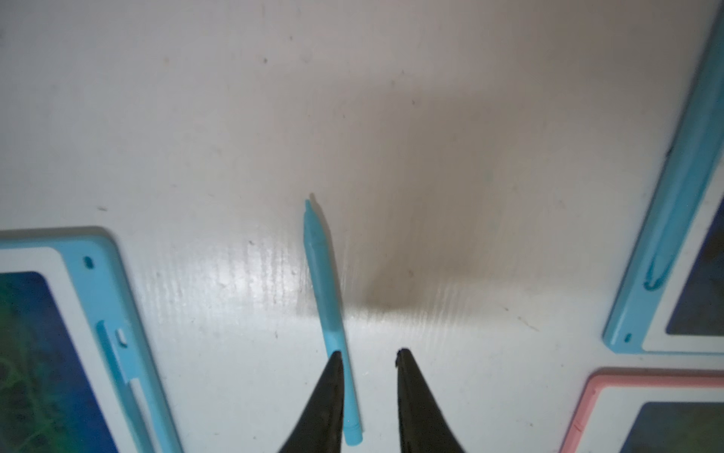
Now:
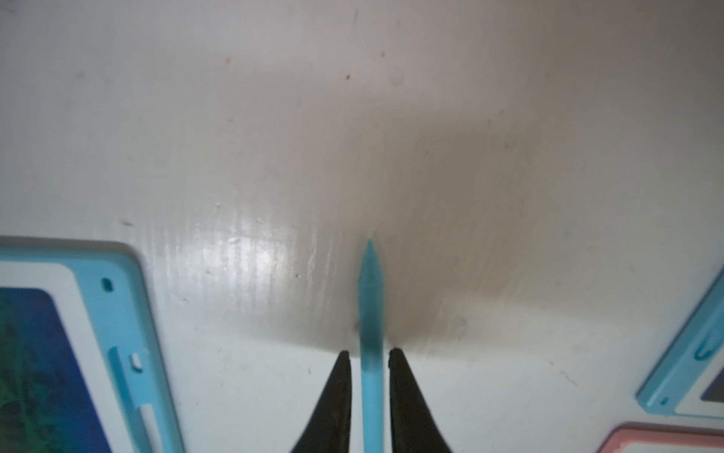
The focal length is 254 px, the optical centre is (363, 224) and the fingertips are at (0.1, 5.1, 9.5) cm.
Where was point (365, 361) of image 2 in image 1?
[323, 321]
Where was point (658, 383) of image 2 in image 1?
[617, 319]
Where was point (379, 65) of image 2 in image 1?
[290, 48]
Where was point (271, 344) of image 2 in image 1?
[238, 310]
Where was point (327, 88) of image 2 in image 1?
[249, 72]
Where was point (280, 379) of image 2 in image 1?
[251, 345]
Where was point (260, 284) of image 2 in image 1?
[221, 254]
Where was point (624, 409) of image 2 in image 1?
[595, 353]
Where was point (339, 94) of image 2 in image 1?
[260, 76]
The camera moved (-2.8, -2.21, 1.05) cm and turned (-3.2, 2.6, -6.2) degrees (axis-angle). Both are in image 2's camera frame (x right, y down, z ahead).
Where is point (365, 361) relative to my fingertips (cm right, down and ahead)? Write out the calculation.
Match in image 1: (323, 321)
Lens distortion: small
With the camera's turn undone = (323, 321) rotated by (3.2, -2.6, 6.2) degrees = (303, 300)
Parallax in x = 303 - 365 = -62 px
Pixels from centre = 303 - 363 = -60 px
Depth = (focal length * move right - pixels from centre * move ahead) / parallax = (254 * (-2.8) - (-60) * 1.05) / (-62) = (-711.2 - (-63)) / (-62) = -648.2 / (-62) = 10.5 cm
Right of the camera ~ 0.1 cm
Down from the camera ~ 5.3 cm
From the fingertips = (right, down, depth) - fingertips = (0.1, 5.3, 10.5) - (0.1, 5.1, 9.5) = (0.0, 0.2, 1.0) cm
Would the fingertips close on that exact spot? maybe
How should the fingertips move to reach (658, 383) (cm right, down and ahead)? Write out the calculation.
Match in image 1: (617, 319)
Lens distortion: small
With the camera's turn undone = (617, 319) rotated by (3.2, -2.6, 6.2) degrees = (580, 324)
Parallax in x = 580 - 658 = -78 px
Pixels from centre = 580 - 363 = 217 px
Depth = (focal length * move right - pixels from centre * move ahead) / parallax = (254 * (-2.8) - 217 * 1.05) / (-78) = (-711.2 - 227.85) / (-78) = -939.05 / (-78) = 12.0 cm
Right of the camera ~ 14.0 cm
Down from the camera ~ 7.1 cm
From the fingertips = (right, down, depth) - fingertips = (14.0, 7.1, 12.0) - (0.1, 5.1, 9.5) = (13.9, 2.0, 2.5) cm
Would the fingertips close on that exact spot? no
